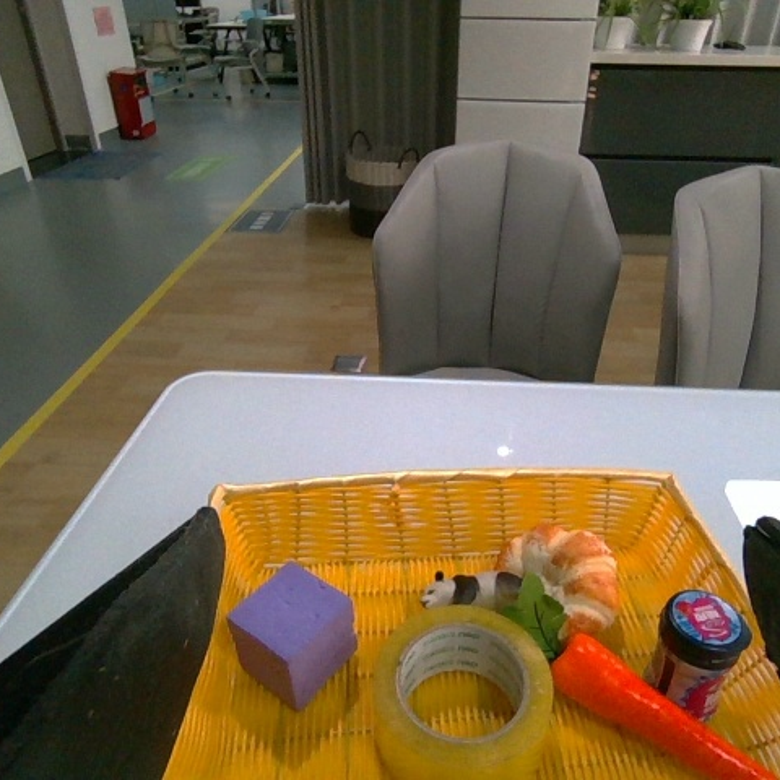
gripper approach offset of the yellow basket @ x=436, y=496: 13 inches
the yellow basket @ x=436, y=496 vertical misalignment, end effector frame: 10 inches down
